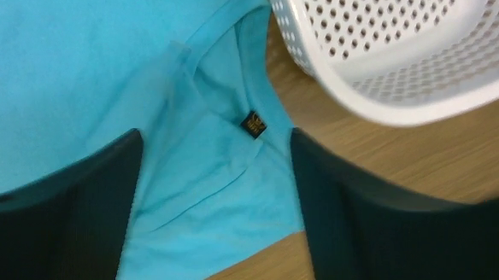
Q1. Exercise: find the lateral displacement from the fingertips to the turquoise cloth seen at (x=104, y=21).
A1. Left: 3.2 inches

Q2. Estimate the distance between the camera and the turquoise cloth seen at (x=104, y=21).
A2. 9.5 inches

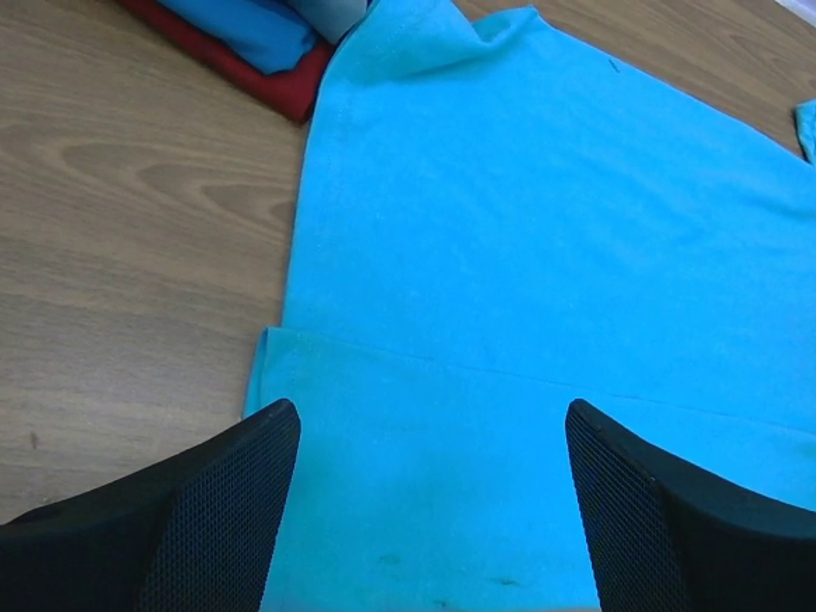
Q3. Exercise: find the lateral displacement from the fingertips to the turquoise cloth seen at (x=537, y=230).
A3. Right: 2.0 inches

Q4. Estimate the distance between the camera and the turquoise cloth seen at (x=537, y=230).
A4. 11.4 inches

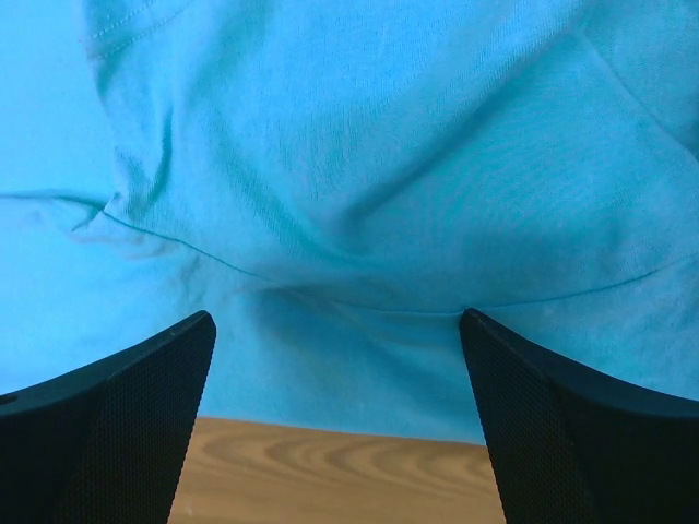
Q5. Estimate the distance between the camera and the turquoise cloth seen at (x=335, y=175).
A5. 5.5 inches

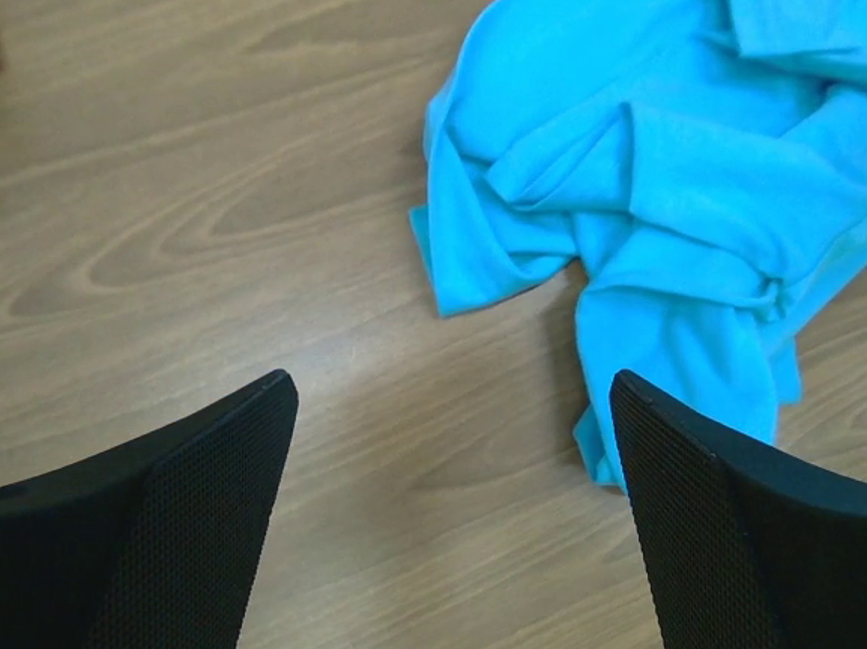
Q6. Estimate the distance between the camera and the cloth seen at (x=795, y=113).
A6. 11.5 inches

